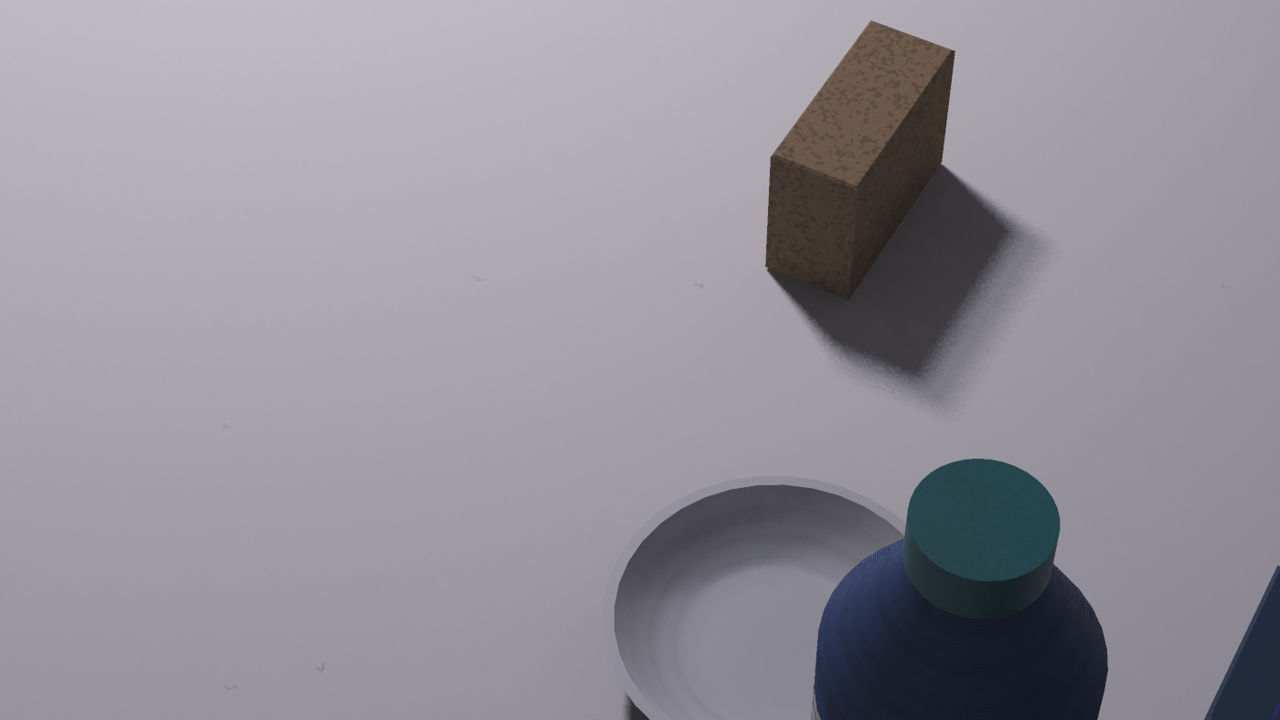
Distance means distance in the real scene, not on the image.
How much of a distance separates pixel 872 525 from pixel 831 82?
0.451ft

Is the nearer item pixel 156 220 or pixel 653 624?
pixel 653 624

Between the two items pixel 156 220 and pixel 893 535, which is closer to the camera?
pixel 893 535

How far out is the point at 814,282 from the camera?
74.7cm

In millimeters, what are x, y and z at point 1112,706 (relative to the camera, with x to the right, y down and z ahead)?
(121, 89, 657)

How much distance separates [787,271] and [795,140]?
0.151 feet

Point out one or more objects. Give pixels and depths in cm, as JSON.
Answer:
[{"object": "bowl", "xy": [735, 596], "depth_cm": 67.5}]

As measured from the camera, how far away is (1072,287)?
0.75 m

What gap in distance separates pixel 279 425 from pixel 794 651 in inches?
6.35

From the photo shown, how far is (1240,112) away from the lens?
795 mm

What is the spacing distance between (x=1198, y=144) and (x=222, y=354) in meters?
0.30

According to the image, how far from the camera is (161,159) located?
2.574 feet

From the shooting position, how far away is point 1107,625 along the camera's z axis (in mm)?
673

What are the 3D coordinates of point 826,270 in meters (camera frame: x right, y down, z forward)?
(0.054, -0.026, 0.741)

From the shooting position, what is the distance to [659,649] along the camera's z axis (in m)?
0.66

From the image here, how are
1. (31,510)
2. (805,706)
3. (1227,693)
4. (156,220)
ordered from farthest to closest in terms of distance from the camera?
(156,220) → (31,510) → (805,706) → (1227,693)

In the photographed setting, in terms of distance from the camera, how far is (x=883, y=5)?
827mm

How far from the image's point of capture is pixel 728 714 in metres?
0.65
